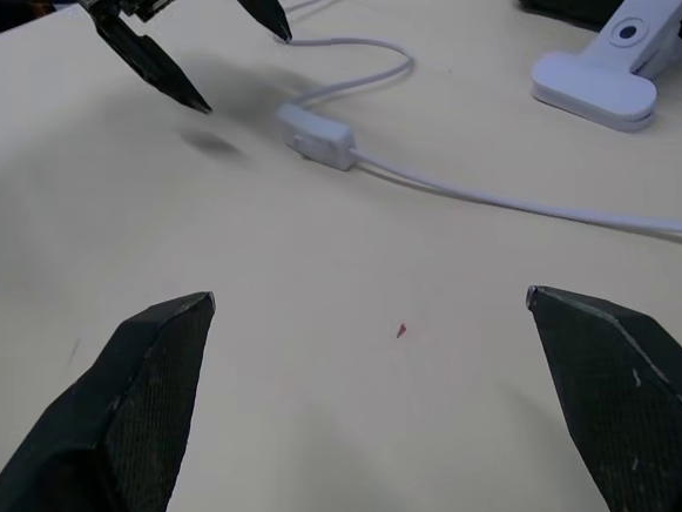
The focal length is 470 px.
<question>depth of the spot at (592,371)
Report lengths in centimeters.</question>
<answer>about 8.0 centimeters</answer>
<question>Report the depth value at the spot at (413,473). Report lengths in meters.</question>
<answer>about 0.149 meters</answer>
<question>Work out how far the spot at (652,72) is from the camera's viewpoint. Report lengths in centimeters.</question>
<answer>about 29.0 centimeters</answer>
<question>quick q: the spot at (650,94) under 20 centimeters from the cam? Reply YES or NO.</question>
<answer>NO</answer>
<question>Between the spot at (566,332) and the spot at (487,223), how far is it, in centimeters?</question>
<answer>about 14.3 centimeters</answer>
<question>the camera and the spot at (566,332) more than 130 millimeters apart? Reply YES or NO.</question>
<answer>NO</answer>
